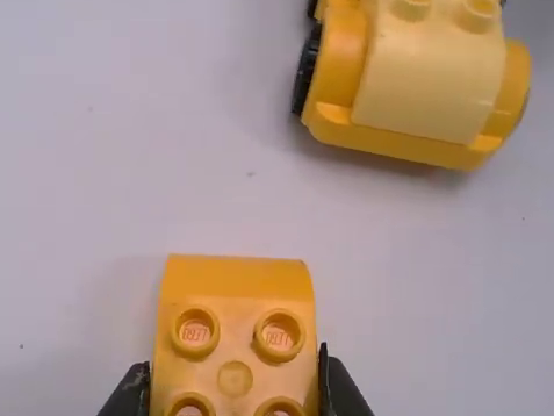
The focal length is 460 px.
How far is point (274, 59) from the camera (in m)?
0.158
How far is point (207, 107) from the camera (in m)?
0.146
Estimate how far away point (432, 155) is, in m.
0.123
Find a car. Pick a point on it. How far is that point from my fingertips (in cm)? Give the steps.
Where the fingertips would meet: pixel (216, 392), depth ~ 9.5 cm
Car: pixel (423, 72), depth ~ 11.1 cm
Ahead = object depth - fingertip depth = 11.1 - 9.5 = 1.6 cm
Right of the fingertips ~ 5.1 cm
Down from the fingertips ~ -7.3 cm
Total distance = sqrt(ahead**2 + right**2 + down**2) = sqrt(1.6**2 + 5.1**2 + (-7.3)**2) = 9.0 cm
